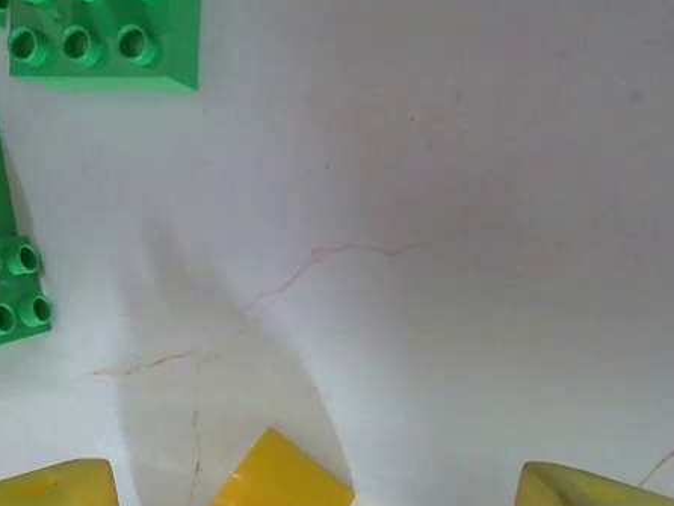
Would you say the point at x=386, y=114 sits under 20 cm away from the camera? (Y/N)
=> Y.
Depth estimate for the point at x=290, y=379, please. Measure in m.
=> Roughly 0.170 m from the viewpoint.
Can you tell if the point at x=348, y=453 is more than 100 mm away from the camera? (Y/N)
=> Y.
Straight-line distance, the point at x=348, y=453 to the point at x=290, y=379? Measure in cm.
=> It comes to 2.7 cm.
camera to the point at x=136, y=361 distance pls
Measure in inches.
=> The depth is 7.0 in.
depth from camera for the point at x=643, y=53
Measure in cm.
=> I'd say 14.8 cm.
